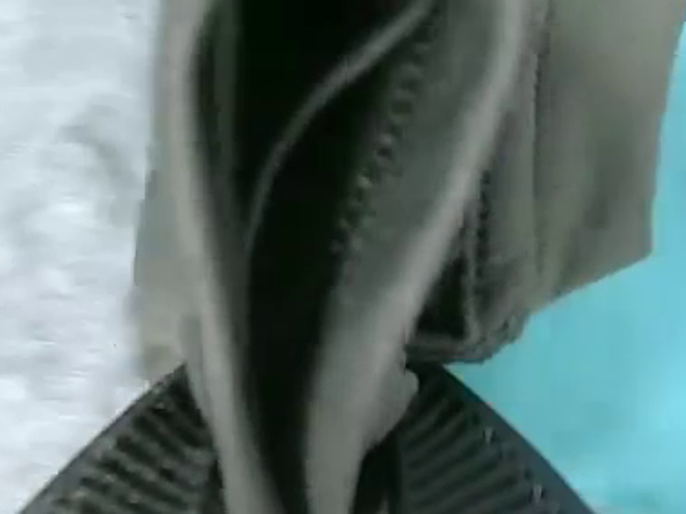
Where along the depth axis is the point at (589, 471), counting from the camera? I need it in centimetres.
~20.7 cm
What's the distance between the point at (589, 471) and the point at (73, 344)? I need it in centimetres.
~15.9 cm
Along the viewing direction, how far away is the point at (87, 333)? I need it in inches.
~10.3 in
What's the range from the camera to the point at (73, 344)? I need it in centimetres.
~26.1 cm
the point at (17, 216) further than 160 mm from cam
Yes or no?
yes
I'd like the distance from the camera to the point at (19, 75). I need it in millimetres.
~248 mm
